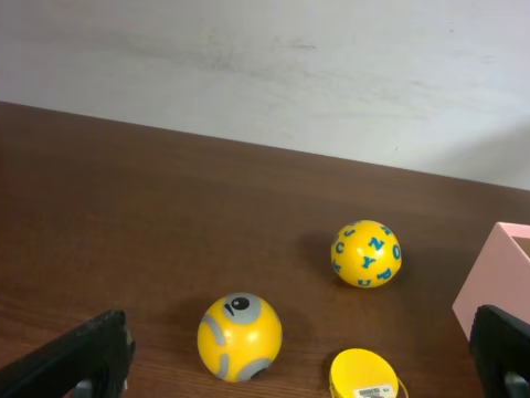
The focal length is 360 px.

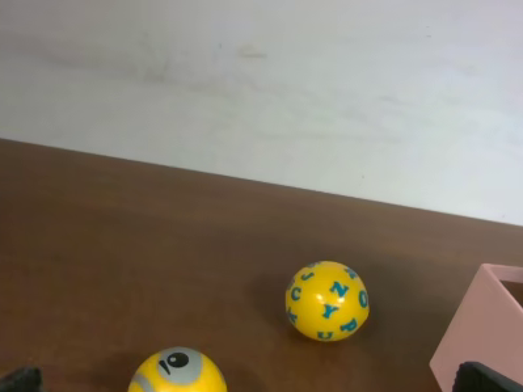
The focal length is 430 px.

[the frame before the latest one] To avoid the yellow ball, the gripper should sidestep left.
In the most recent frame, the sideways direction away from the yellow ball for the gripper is right.
